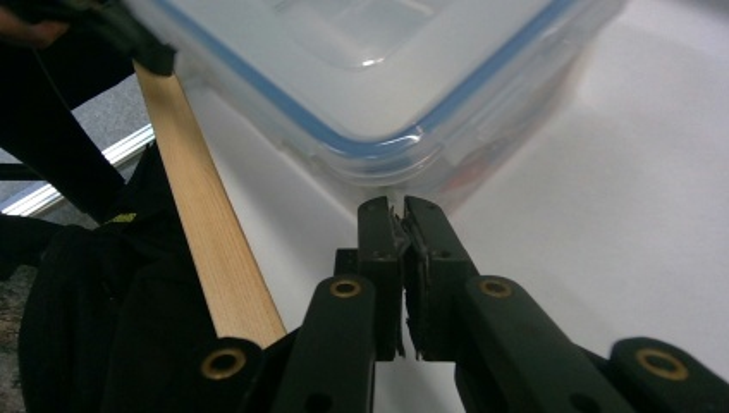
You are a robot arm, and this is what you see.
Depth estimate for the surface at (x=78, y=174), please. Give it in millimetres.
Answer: 483 mm
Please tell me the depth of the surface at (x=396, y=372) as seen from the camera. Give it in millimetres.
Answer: 129 mm
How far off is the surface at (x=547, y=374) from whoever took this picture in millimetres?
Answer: 50 mm
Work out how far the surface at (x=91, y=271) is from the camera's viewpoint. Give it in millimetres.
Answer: 231 mm
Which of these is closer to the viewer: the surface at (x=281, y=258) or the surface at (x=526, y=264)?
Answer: the surface at (x=526, y=264)
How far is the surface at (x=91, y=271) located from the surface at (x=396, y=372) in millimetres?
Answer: 208 mm
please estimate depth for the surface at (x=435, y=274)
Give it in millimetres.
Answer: 76 mm
